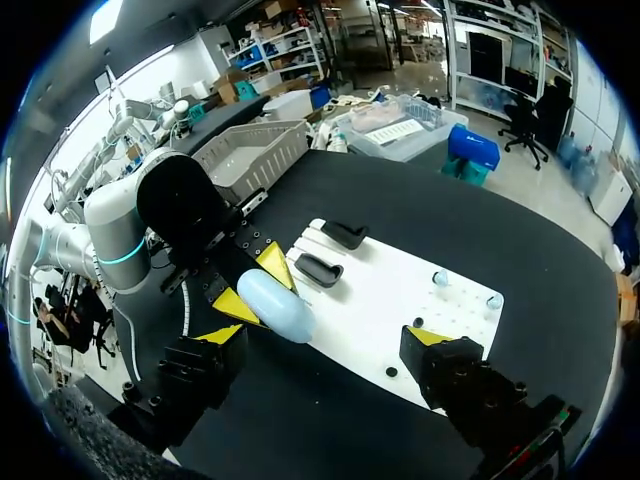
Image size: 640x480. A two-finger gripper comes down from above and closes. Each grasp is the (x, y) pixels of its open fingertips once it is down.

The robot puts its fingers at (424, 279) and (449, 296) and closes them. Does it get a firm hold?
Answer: Yes

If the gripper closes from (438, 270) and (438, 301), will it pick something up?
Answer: Yes

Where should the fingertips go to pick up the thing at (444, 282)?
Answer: [[425, 276], [451, 293]]

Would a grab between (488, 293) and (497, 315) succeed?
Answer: Yes

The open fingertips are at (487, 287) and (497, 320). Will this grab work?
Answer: Yes

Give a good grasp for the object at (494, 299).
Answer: [[484, 288], [503, 319]]

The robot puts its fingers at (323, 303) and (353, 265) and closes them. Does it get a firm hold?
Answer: Yes

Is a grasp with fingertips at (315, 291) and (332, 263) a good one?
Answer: Yes

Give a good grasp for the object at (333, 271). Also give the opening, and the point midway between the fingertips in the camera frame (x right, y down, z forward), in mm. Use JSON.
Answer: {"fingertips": [[311, 292], [331, 260]], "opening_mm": 49, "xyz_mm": [-3, 31, 262]}

